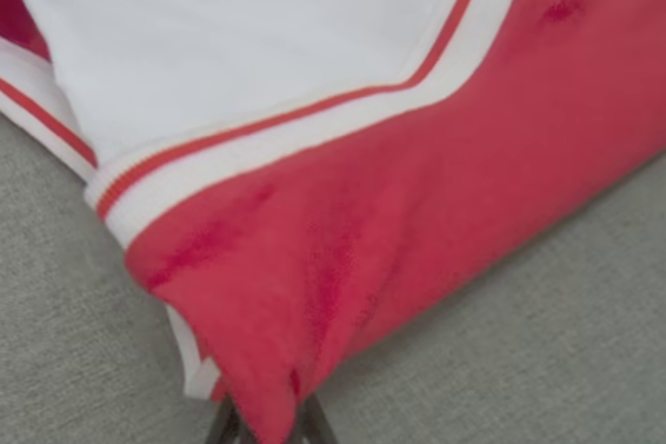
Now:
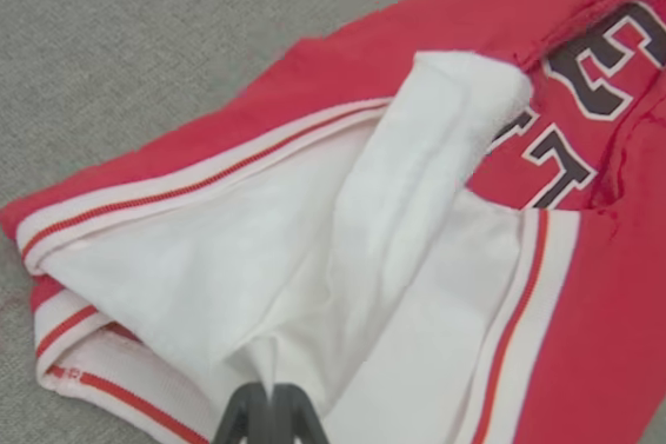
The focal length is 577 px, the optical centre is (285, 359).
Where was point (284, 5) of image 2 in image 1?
out of view
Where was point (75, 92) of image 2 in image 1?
out of view
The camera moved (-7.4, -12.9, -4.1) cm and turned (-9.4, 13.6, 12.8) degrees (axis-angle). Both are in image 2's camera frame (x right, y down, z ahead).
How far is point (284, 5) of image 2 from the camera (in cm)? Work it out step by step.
Match in image 1: out of view, so can't triangulate
Depth: about 25.7 cm
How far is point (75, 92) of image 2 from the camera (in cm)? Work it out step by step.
Match in image 1: out of view, so can't triangulate
Depth: about 22.3 cm
